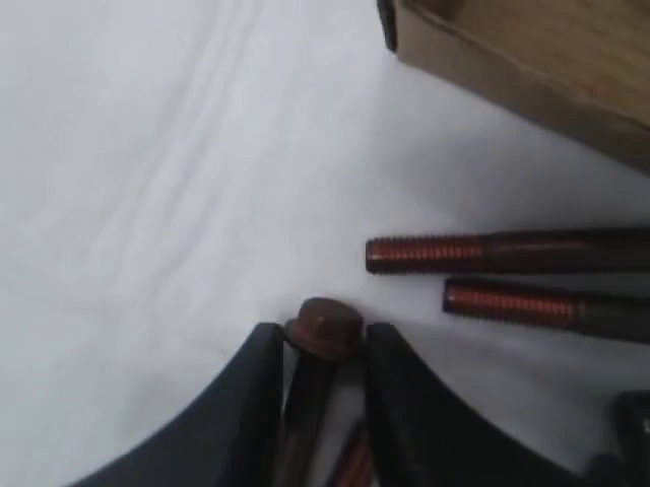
est. distance the surface at (119, 394) to the reddish-brown bolt at (306, 399): 59 mm
3D dist the surface at (321, 71) to the surface at (629, 451): 113 mm
lens-to-reddish-brown bolt at (306, 399) distance: 117 mm
farther target (the surface at (169, 273), the surface at (629, 451)): the surface at (169, 273)
distance camera to the surface at (119, 394): 141 mm
